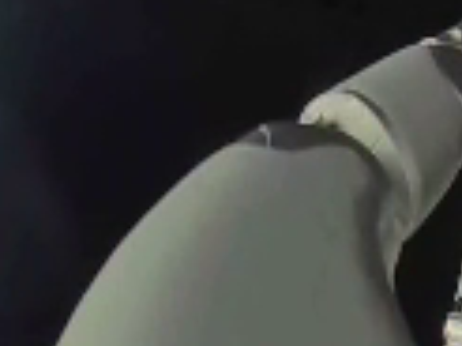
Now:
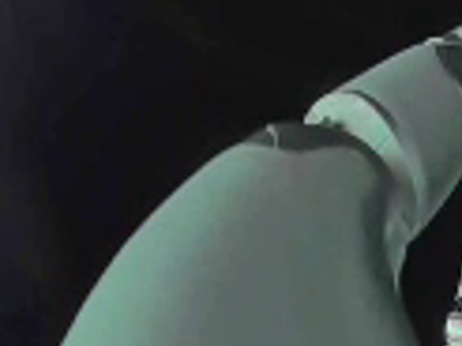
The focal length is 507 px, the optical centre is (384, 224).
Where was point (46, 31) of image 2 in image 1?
[59, 2]
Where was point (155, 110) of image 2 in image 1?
[173, 71]
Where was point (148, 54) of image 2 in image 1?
[163, 16]
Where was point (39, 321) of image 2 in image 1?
[64, 288]
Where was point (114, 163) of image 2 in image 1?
[133, 126]
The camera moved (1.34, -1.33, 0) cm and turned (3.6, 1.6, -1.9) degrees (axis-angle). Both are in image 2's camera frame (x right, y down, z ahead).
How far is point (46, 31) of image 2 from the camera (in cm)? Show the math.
Match in image 1: (59, 2)
Lens distortion: too large to triangulate
Depth ≈ 86.9 cm
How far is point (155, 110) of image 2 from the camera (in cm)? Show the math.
Match in image 1: (173, 71)
Lens distortion: too large to triangulate
Depth ≈ 75.3 cm
